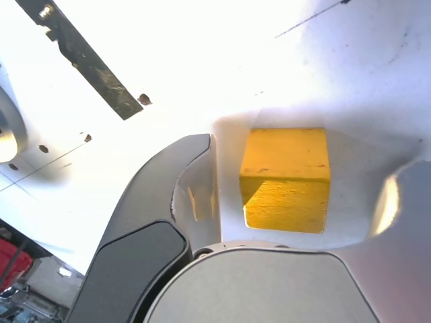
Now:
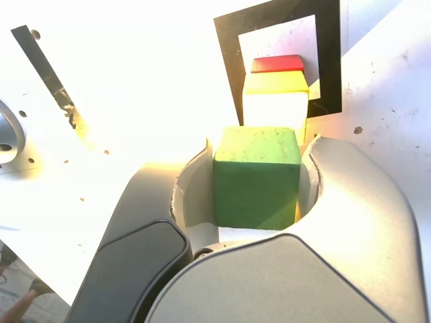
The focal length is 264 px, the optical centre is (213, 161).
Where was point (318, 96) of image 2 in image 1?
out of view
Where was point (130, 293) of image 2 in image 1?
on the gripper
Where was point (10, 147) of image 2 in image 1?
[0, 131]
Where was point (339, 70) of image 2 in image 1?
out of view
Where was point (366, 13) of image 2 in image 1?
out of view
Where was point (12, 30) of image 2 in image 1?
out of view
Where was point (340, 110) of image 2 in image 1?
out of view
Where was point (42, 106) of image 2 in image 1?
[12, 29]
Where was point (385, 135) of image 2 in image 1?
out of view
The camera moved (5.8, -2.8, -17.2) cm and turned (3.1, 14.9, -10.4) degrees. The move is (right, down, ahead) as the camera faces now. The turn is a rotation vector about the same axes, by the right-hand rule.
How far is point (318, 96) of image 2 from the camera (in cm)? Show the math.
Match in image 1: out of view, so can't triangulate
Depth by eye ≈ 24.0 cm
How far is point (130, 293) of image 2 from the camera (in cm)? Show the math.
Match in image 1: it moves with the camera, so can't triangulate
Depth by eye ≈ 5.9 cm
